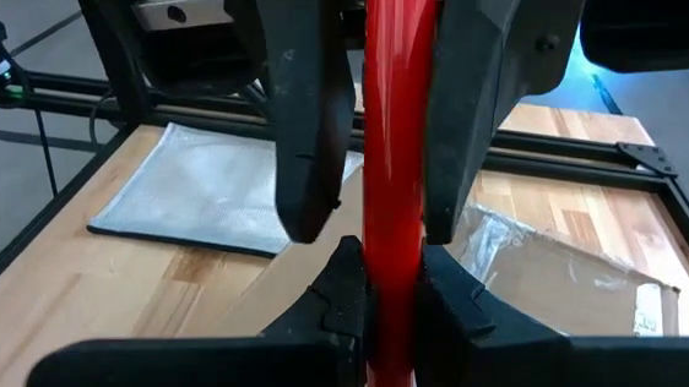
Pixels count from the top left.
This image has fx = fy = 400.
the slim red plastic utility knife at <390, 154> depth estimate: 0.08m
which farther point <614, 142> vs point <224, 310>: Point <614, 142>
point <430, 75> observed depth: 0.08m
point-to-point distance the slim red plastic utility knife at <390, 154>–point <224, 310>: 0.34m
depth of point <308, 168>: 0.07m
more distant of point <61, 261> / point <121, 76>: Point <121, 76>
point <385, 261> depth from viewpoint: 0.08m
